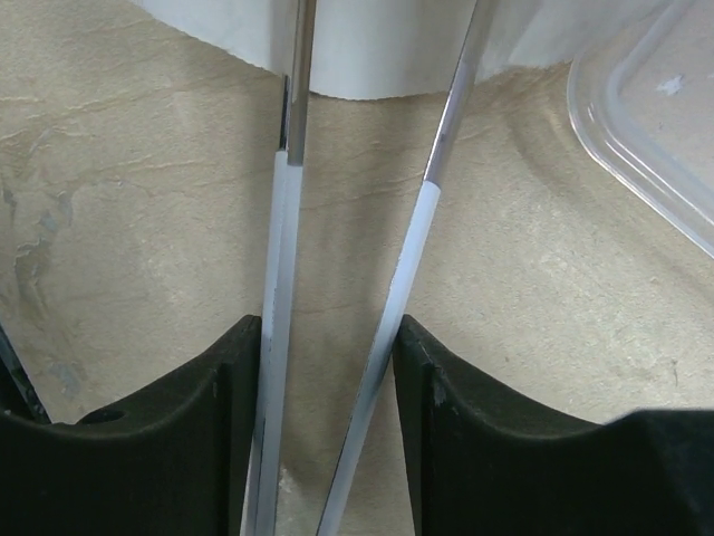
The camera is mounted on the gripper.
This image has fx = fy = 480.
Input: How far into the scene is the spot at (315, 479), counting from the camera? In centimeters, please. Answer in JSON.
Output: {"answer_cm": 15.2}
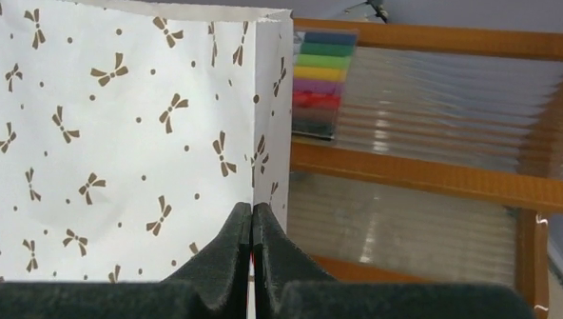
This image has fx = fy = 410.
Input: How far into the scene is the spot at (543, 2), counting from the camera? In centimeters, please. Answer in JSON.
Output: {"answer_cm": 32.1}
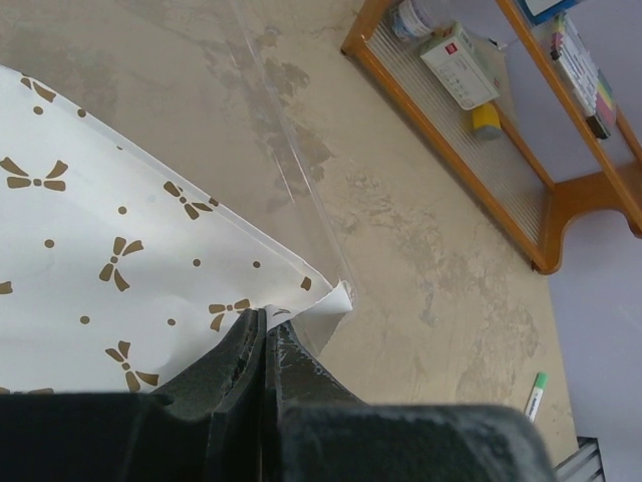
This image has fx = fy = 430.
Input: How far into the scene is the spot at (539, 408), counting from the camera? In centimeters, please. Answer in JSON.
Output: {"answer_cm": 66.7}
